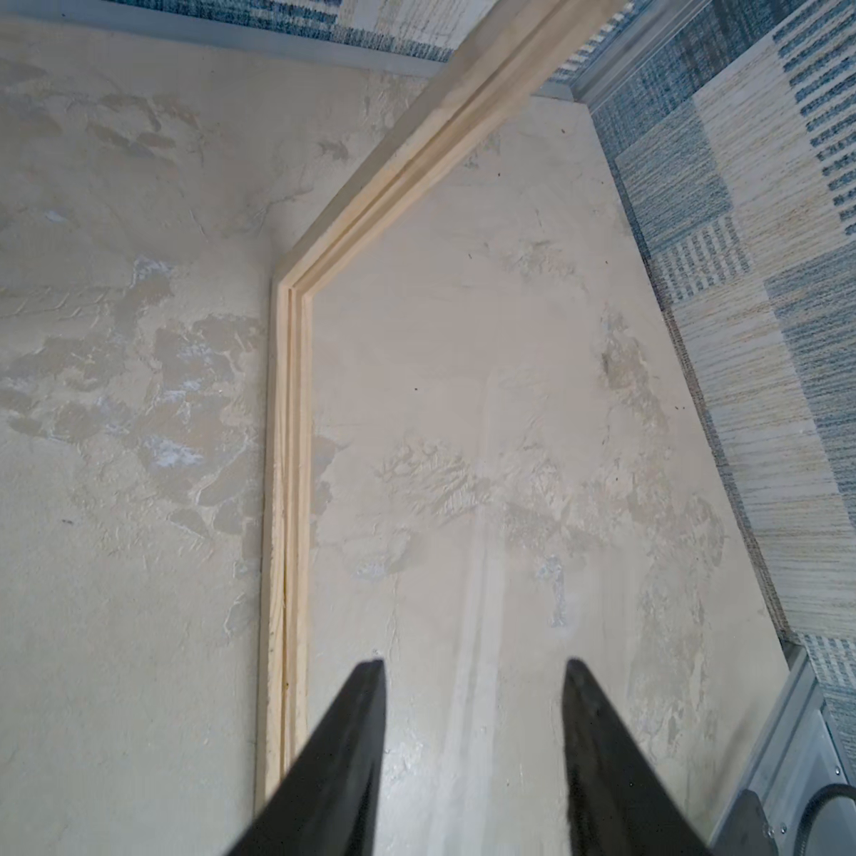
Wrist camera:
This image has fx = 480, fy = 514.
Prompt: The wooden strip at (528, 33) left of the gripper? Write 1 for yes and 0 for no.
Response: 0

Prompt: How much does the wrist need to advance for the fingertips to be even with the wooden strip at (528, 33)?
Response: 11.7 centimetres.

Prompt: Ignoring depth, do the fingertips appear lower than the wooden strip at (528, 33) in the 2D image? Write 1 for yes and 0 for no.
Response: 1.

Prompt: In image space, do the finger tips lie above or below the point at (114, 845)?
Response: Above.

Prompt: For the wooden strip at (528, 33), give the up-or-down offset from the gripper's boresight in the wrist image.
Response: Up 11.9 centimetres.

